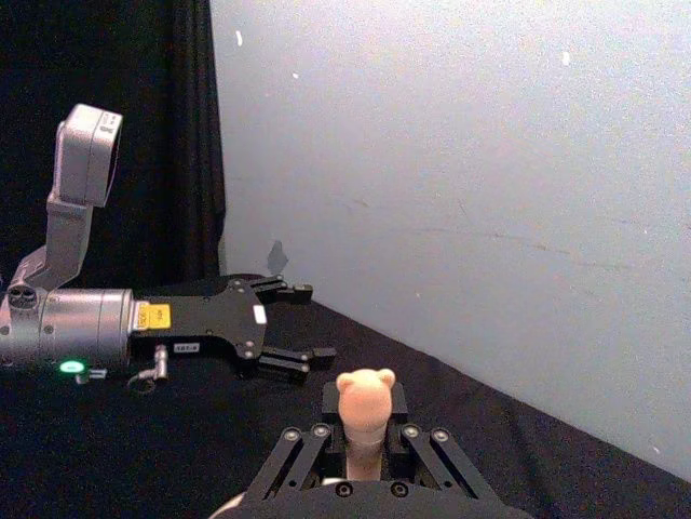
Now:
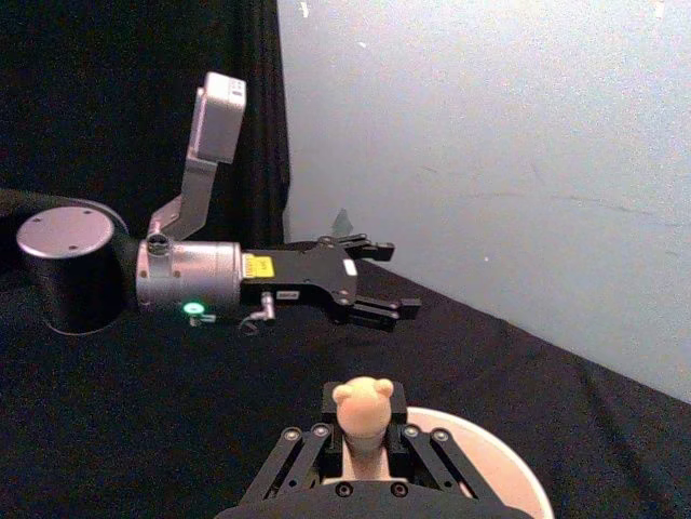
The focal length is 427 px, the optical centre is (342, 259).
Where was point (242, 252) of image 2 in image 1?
[134, 300]
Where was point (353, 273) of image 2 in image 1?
[263, 320]
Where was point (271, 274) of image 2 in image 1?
[167, 324]
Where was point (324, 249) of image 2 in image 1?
[232, 293]
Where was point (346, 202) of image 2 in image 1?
[282, 234]
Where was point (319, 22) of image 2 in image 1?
[253, 51]
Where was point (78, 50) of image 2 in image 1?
out of view
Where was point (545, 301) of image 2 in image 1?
[474, 338]
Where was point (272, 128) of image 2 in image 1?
[207, 155]
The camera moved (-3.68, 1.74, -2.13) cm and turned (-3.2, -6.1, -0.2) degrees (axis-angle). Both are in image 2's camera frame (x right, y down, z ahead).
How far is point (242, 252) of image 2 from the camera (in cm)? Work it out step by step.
In image 1: (134, 300)
Lens distortion: small
Corrected for the turn = (134, 300) rotated by (3.2, 6.1, 0.2) degrees = (188, 274)
Shift in x = 188 − 242 = -54 px
Pixels from centre = 188 − 342 = -154 px
Depth = (focal length × move right − pixels from centre × move ahead) ÷ shift = (427 × (-3.68) − (-154) × (-2.13)) ÷ (-54) = (-1571.36 − 328.02) ÷ (-54) = -1899.38 ÷ (-54) = 35.2 cm
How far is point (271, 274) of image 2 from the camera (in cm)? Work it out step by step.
In image 1: (167, 324)
Lens distortion: small
Corrected for the turn = (167, 324) rotated by (3.2, 6.1, 0.2) degrees = (219, 297)
Shift in x = 219 − 271 = -52 px
Pixels from centre = 219 − 342 = -123 px
Depth = (focal length × move right − pixels from centre × move ahead) ÷ shift = (427 × (-3.68) − (-123) × (-2.13)) ÷ (-52) = (-1571.36 − 261.99) ÷ (-52) = -1833.35 ÷ (-52) = 35.3 cm
